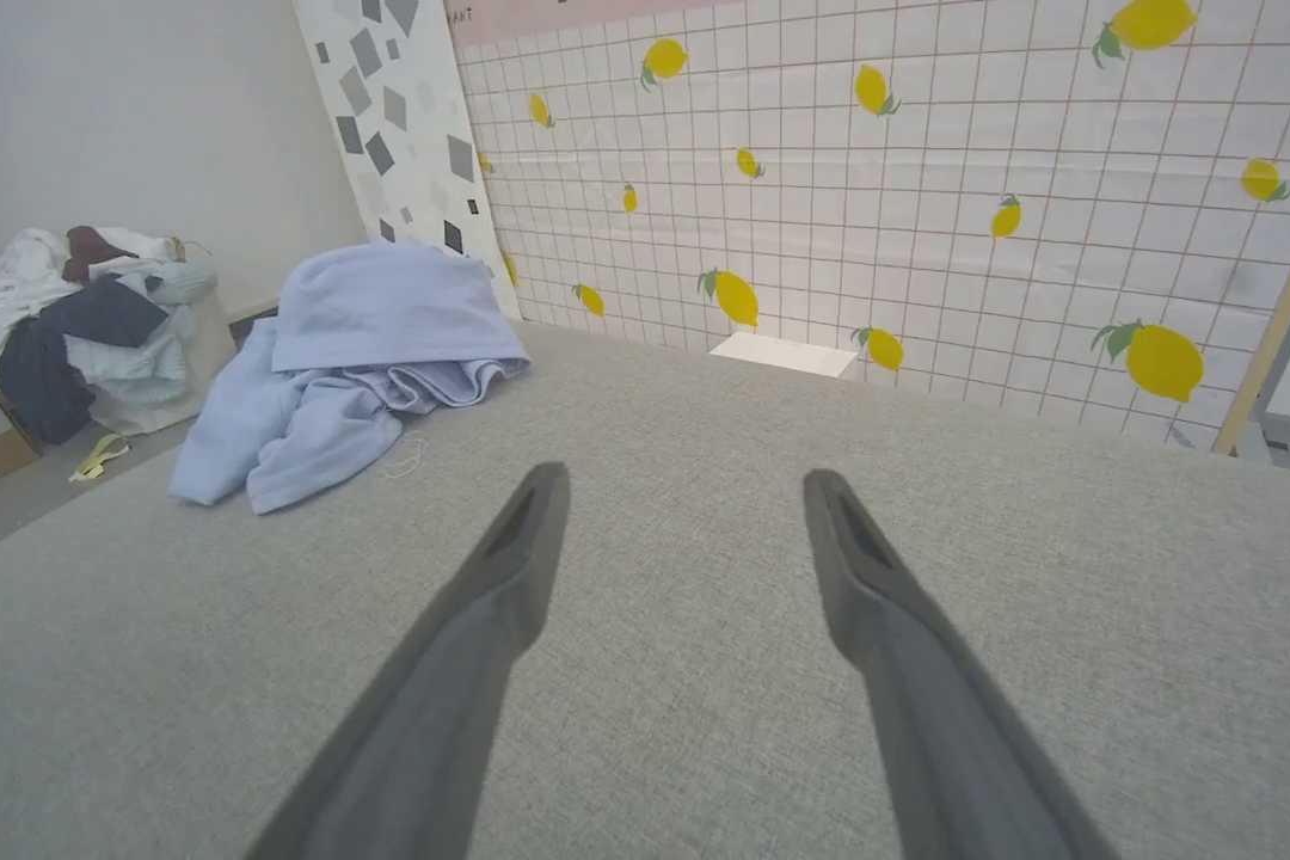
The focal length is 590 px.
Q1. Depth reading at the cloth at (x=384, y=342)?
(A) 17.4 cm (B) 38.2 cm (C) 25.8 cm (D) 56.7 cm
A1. (B) 38.2 cm

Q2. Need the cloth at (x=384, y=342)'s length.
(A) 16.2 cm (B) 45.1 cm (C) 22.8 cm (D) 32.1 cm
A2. (C) 22.8 cm

